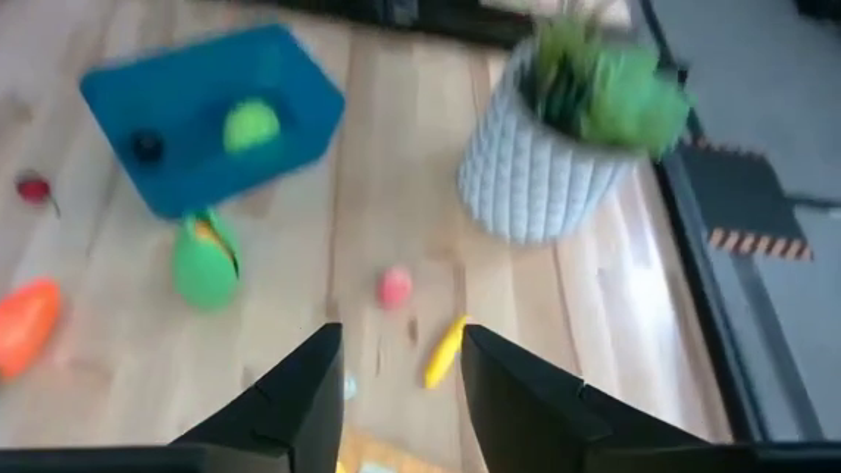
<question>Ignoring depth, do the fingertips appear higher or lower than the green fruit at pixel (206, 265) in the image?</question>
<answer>lower</answer>
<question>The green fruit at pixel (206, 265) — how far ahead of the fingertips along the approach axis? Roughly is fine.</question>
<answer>around 19 cm</answer>
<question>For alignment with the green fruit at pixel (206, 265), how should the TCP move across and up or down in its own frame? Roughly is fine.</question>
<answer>left by 12 cm, down by 6 cm</answer>
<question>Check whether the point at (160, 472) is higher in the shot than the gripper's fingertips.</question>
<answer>no</answer>
